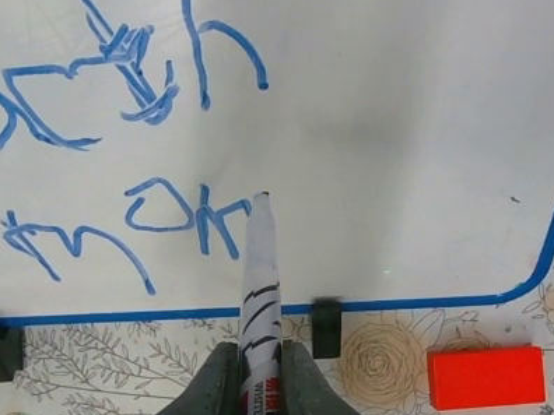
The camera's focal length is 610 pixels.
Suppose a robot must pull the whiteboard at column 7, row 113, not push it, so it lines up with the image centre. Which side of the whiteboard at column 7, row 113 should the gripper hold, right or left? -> right
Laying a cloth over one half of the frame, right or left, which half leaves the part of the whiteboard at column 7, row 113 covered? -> left
